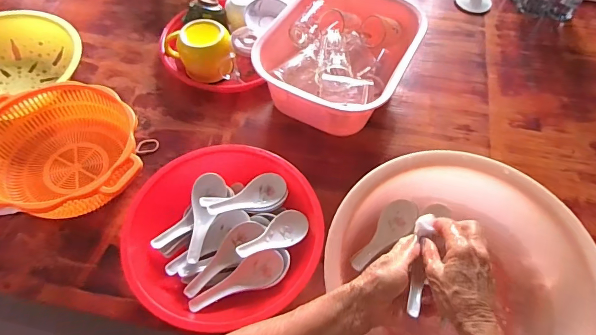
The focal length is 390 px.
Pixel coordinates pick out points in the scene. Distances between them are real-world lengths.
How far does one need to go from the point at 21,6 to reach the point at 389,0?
770mm

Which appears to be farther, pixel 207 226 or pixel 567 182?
pixel 567 182

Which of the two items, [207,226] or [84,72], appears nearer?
[207,226]

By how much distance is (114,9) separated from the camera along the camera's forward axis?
860mm

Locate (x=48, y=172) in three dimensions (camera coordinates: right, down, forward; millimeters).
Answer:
(-395, 8, 621)

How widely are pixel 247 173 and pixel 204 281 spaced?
0.531 feet

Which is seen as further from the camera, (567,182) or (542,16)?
(542,16)

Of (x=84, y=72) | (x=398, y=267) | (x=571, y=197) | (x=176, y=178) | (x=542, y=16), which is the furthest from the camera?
(x=542, y=16)

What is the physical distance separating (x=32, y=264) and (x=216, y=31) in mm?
465

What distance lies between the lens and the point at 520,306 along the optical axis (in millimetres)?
521

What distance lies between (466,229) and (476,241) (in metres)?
0.018

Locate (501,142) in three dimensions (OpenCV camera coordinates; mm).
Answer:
(365, -45, 683)

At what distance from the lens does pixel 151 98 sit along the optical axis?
0.712m

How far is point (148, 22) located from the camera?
83.5cm

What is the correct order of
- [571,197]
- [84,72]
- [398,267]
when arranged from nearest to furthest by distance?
[398,267] < [571,197] < [84,72]

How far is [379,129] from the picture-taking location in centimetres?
69.9

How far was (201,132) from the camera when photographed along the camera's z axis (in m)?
0.671

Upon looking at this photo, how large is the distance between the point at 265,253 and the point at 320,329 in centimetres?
15.6

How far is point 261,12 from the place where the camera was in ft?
2.485

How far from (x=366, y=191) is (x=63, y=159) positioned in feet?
1.605

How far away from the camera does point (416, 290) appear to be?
0.428 meters

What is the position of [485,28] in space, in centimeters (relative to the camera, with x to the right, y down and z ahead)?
(40.3, -29.7, 82.2)

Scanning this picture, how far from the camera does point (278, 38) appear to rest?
0.683 metres
